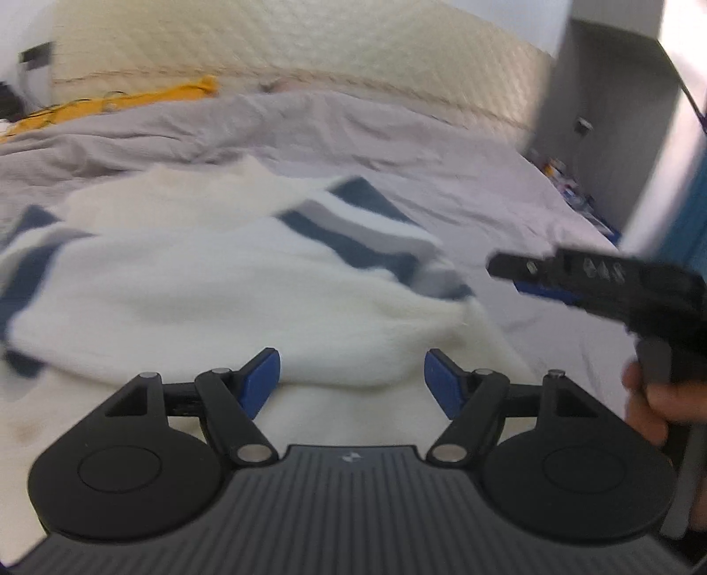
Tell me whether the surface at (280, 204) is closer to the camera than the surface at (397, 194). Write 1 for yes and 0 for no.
1
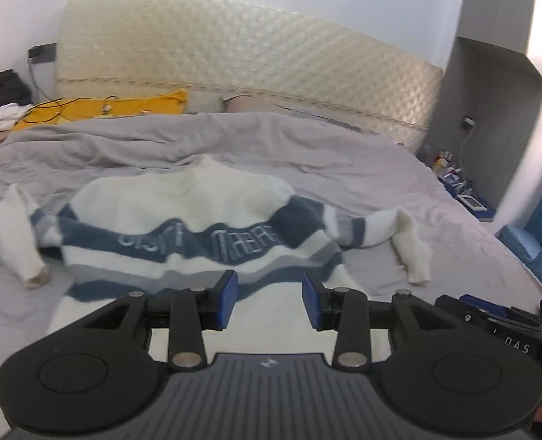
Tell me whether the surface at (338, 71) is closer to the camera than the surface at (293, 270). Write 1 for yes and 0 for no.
0
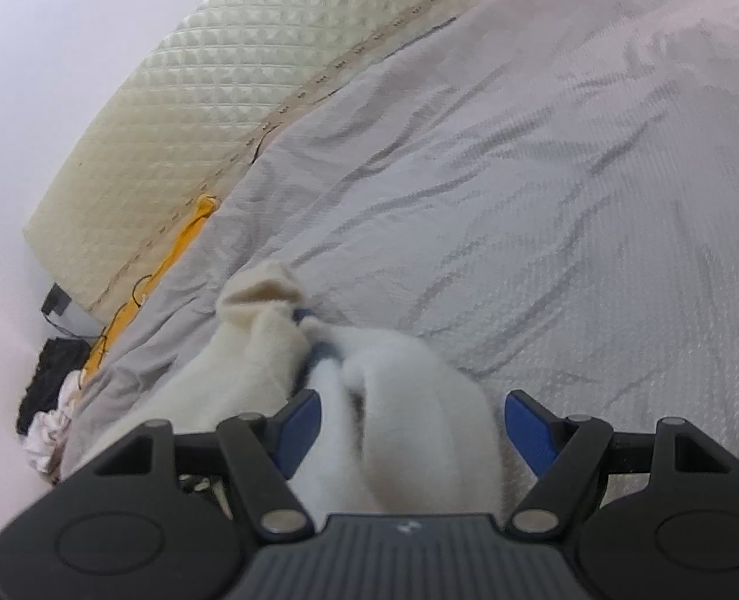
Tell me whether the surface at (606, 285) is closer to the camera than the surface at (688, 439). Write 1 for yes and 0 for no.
0
